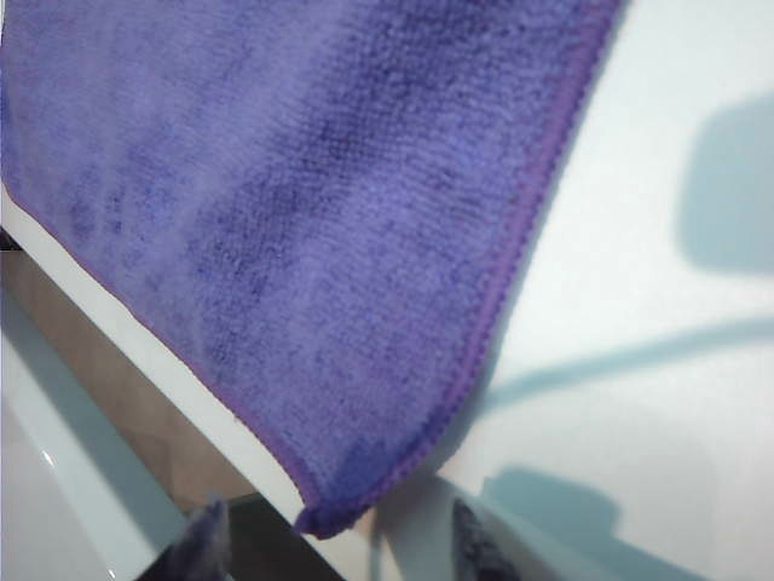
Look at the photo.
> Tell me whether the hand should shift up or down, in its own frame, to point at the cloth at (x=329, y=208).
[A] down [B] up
B
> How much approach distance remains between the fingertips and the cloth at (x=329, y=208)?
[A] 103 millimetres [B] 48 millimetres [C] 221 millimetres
B
